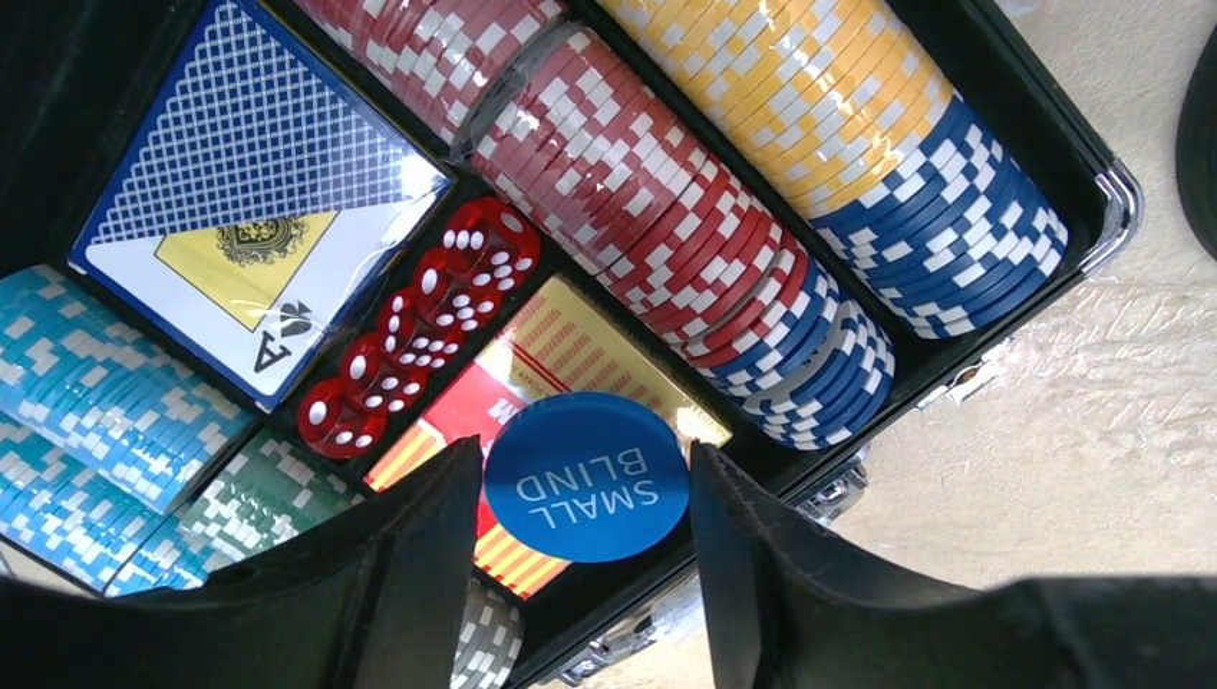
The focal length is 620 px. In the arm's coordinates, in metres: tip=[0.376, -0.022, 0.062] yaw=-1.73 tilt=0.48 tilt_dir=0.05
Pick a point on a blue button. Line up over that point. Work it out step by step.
Blue button: at (584, 462)
Spot straight below the gripper: (584, 450)
Gap right in the image: about 0.001 m
Gap up in the image: about 0.001 m
Image right, in the arm's axes = (cos(yaw), sin(yaw)) = (cos(-1.73), sin(-1.73)) = (-0.159, -0.987)
Image up, in the arm's axes = (-sin(yaw), cos(yaw)) = (0.987, -0.159)
Move = gap right * image right + gap up * image up = 0.001 * (-0.159, -0.987) + 0.001 * (0.987, -0.159) = (0.001, -0.001) m
New position = tip + move = (0.376, -0.022) + (0.001, -0.001) = (0.377, -0.023) m
Distance to move = sqrt(0.001^2 + (-0.001)^2) = 0.001 m
Lined up before moving (within 0.02 m)? 0.001 < 0.02, so yes
